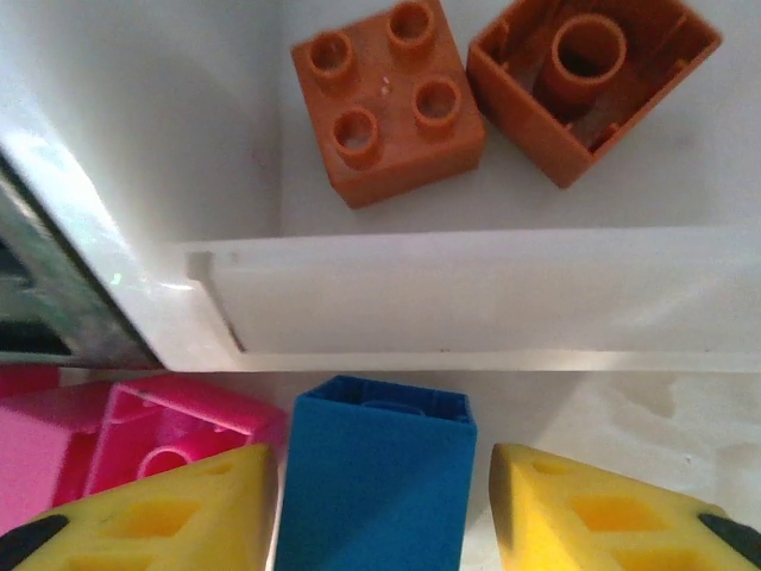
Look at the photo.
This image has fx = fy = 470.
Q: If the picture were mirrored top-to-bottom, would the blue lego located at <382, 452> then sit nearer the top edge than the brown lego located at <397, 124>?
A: yes
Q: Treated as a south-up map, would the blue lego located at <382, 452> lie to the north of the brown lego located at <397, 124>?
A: yes
